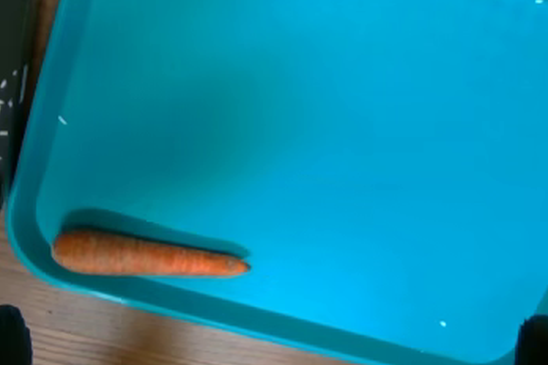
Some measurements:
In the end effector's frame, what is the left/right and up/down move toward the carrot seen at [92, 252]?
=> left by 11.7 centimetres, down by 13.0 centimetres
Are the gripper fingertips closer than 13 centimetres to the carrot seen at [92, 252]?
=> nope
